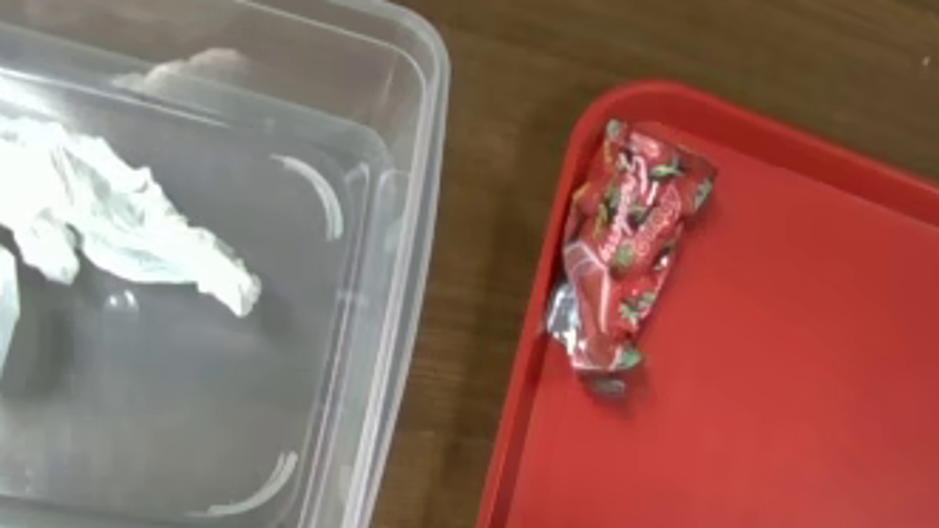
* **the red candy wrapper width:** 0.048 meters
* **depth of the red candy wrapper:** 0.404 meters
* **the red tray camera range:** 0.430 meters
